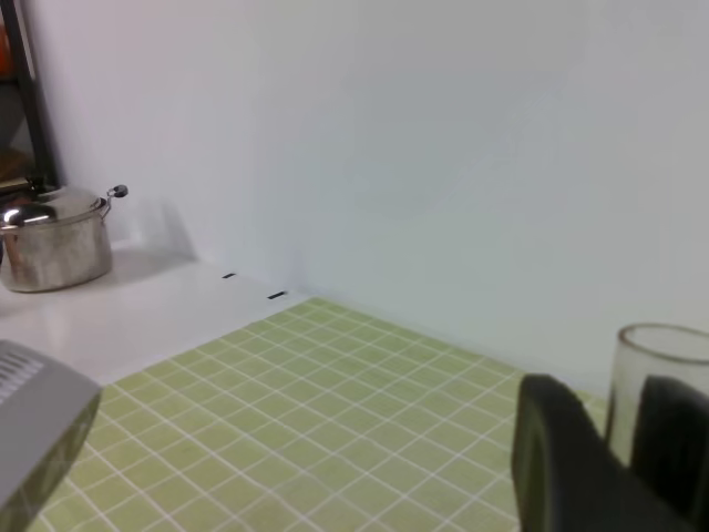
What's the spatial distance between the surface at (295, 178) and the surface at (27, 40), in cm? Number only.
92.4
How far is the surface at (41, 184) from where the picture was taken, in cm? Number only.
129.3
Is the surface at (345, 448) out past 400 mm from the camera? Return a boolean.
True
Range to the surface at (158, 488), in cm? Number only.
63.7
